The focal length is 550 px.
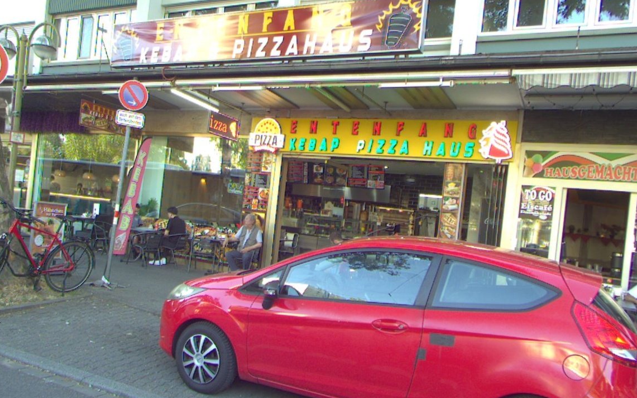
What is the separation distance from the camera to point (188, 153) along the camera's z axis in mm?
13422

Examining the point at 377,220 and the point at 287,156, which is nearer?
the point at 287,156

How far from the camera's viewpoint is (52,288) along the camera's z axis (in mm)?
7010

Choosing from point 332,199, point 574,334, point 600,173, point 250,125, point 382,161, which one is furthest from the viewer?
point 332,199

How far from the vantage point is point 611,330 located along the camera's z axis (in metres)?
3.59

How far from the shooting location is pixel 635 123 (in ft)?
28.2

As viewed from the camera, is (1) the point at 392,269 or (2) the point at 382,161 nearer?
(1) the point at 392,269

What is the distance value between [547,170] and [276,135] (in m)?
4.87

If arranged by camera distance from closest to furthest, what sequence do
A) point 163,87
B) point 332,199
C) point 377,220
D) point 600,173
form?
1. point 600,173
2. point 163,87
3. point 377,220
4. point 332,199

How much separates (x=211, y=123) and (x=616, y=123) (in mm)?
7503

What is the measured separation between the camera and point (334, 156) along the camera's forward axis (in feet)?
34.5

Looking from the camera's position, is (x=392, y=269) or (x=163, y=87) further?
(x=163, y=87)

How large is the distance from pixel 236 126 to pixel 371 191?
5655 mm

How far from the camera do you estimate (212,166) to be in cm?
1195

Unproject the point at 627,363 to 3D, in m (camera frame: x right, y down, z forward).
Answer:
(1.88, 0.97, 3.53)

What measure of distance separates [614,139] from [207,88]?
6.38m

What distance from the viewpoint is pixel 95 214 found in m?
12.8

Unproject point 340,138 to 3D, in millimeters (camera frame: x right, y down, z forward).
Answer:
(378, -1079, 10454)

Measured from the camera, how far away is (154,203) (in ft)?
41.9

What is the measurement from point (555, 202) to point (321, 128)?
4227 mm

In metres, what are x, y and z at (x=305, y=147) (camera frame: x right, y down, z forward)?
(-0.28, -0.96, 10.72)

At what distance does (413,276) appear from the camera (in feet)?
13.7

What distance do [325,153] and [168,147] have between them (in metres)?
4.33
